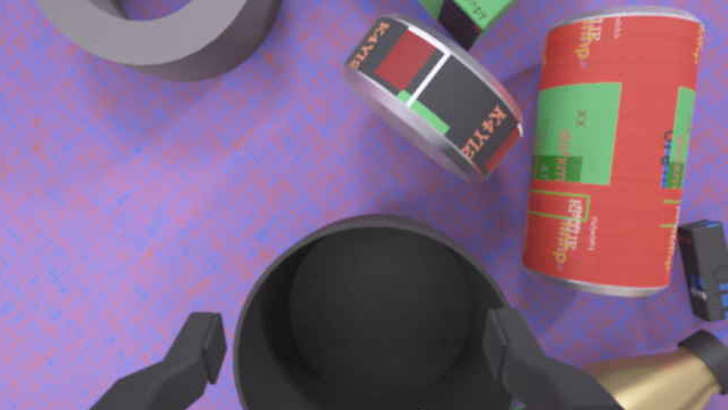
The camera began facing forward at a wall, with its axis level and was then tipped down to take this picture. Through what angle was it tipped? 85 degrees
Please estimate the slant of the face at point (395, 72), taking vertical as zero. 65 degrees
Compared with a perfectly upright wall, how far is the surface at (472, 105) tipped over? 69 degrees
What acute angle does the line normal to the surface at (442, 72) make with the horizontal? 85 degrees
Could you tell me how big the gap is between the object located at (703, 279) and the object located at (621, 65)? 2.6 cm
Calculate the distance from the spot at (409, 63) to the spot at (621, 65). 9.0 cm
